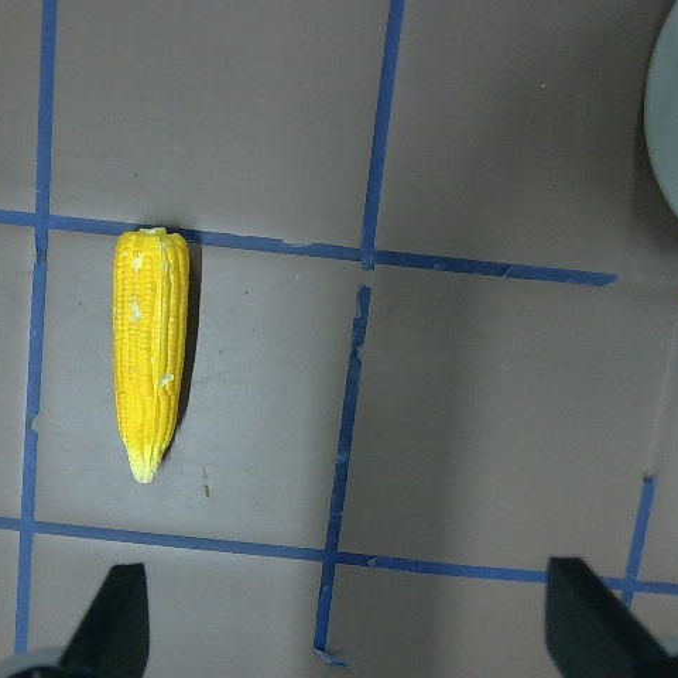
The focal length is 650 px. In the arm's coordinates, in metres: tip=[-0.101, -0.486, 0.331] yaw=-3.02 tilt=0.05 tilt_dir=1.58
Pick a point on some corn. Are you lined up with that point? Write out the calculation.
Corn: at (150, 257)
Going straight down, the gripper lands at: (309, 348)
Gap right in the picture ≈ -0.108 m
Gap up in the picture ≈ 0.070 m
Picture right, in the arm's axes = (cos(yaw), sin(yaw)) = (cos(-3.02), sin(-3.02)) = (-0.993, -0.121)
Picture up, in the arm's axes = (-sin(yaw), cos(yaw)) = (0.121, -0.993)
Move = gap right × picture right + gap up × picture up = -0.108 × (-0.993, -0.121) + 0.070 × (0.121, -0.993) = (0.116, -0.056) m
Goal = tip + move = (-0.101, -0.486) + (0.116, -0.056) = (0.015, -0.542) m
Distance to move = √(0.116² + (-0.056)²) = 0.129 m
Lined up (within 0.02 m)? 0.129 ≥ 0.02, so no
